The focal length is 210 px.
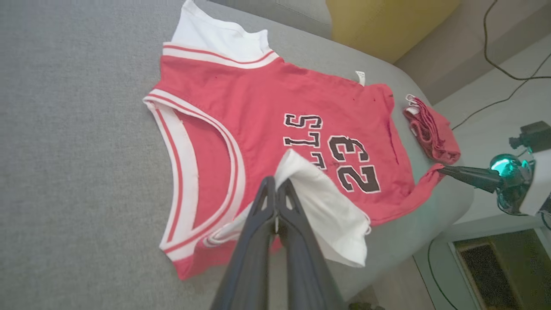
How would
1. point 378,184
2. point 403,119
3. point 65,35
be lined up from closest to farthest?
point 65,35
point 378,184
point 403,119

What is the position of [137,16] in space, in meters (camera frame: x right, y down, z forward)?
(-0.169, -0.182, 0.249)

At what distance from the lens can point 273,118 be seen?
0.899 ft

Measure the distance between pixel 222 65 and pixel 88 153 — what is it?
17.2 centimetres

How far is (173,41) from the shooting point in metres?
0.251

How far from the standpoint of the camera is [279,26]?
0.403 m

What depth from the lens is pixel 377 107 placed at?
40.8 cm

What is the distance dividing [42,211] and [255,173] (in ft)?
0.563

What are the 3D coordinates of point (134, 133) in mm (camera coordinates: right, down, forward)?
(-129, -28, 189)

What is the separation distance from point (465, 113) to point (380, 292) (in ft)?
2.607

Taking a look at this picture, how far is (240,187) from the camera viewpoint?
218 millimetres

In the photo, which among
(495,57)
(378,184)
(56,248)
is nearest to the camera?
(56,248)

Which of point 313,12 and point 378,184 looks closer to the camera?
point 378,184

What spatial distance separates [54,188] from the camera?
0.489 ft

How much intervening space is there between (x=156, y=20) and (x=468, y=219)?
1106 mm

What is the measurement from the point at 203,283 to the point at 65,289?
0.309ft

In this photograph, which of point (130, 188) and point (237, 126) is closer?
point (130, 188)

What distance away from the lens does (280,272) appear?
20.9 cm

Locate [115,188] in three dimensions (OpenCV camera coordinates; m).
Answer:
(-0.130, 0.020, 0.167)

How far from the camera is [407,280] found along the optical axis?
808 millimetres

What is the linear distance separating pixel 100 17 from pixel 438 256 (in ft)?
3.678

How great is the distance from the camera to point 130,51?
0.221 meters

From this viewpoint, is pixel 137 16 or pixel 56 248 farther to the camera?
pixel 137 16
